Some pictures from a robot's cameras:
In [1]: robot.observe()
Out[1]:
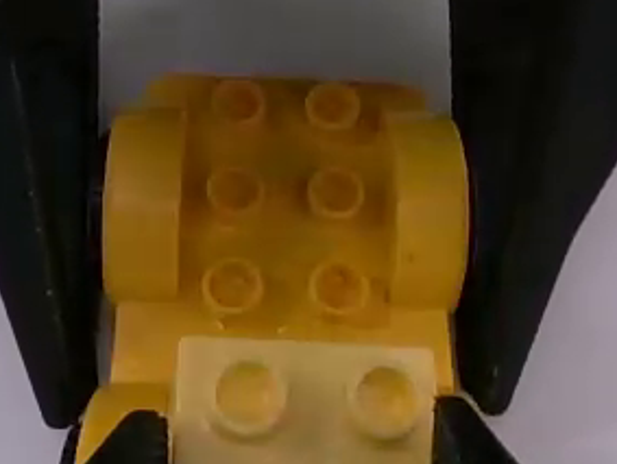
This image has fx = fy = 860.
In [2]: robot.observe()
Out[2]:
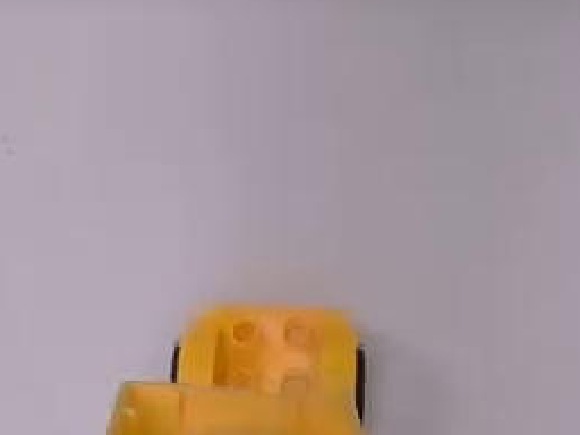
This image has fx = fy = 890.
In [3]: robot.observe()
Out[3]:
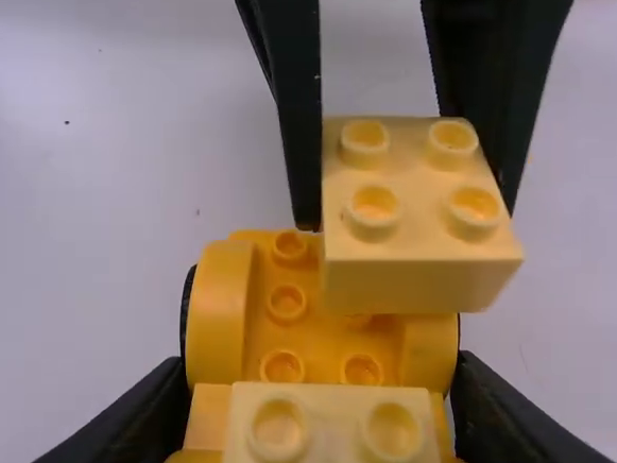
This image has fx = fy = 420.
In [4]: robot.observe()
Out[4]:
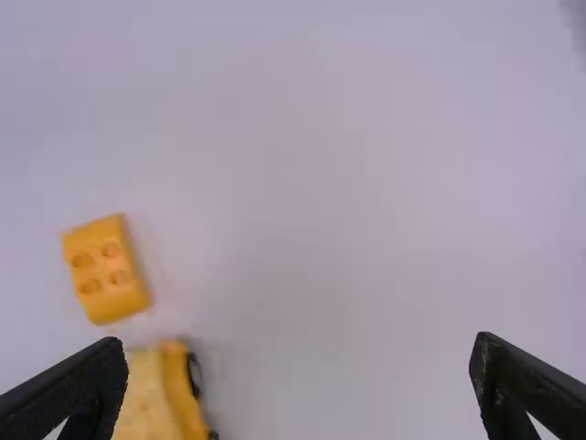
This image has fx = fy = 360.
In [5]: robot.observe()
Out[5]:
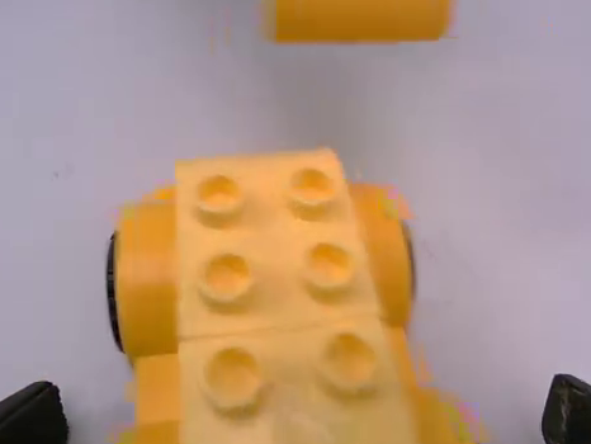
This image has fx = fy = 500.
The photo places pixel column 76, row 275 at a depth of 0.12m.
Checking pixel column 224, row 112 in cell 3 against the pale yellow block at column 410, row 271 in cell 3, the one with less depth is the pale yellow block at column 410, row 271 in cell 3.
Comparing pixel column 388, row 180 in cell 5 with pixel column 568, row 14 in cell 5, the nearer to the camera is pixel column 388, row 180 in cell 5.
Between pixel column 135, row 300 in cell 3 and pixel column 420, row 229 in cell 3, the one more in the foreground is pixel column 420, row 229 in cell 3.
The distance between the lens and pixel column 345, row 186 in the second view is 0.32m.
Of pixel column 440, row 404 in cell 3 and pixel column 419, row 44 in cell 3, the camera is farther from pixel column 419, row 44 in cell 3.
